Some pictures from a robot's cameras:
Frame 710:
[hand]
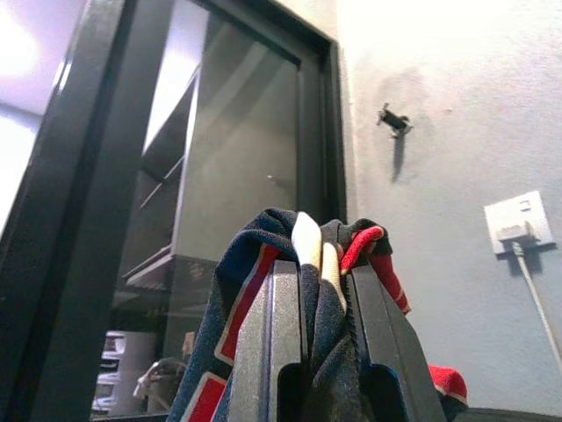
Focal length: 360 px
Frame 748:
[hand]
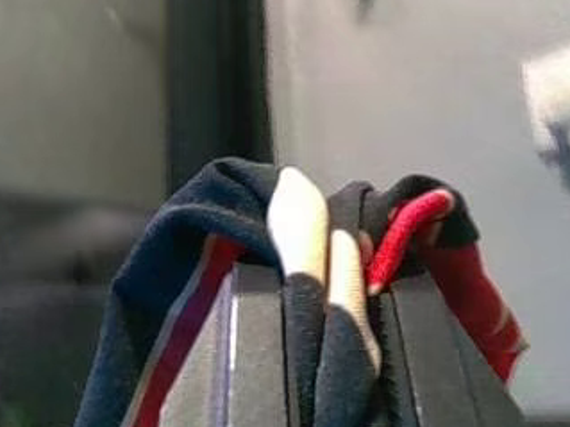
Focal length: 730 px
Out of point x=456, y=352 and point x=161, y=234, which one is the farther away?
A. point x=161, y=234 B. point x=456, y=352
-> A.
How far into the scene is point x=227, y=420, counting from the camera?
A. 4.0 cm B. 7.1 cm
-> B.
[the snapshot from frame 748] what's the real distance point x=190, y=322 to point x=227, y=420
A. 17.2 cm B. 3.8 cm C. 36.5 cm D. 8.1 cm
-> B.
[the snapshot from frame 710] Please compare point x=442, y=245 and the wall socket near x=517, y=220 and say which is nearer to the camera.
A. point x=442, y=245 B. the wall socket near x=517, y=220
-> B.
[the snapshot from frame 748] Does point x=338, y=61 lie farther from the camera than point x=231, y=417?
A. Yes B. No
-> A.
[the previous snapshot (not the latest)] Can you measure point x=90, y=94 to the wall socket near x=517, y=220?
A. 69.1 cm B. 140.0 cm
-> A.
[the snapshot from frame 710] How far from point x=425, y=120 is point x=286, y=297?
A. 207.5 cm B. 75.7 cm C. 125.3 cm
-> B.
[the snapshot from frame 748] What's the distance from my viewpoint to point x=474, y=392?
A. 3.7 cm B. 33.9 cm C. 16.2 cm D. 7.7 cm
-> D.
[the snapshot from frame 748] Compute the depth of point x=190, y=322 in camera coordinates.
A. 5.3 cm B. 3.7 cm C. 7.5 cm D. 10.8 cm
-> D.
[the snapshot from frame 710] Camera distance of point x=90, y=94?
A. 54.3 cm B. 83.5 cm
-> A.
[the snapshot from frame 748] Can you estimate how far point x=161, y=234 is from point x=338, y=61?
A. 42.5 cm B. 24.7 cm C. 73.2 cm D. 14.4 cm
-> C.
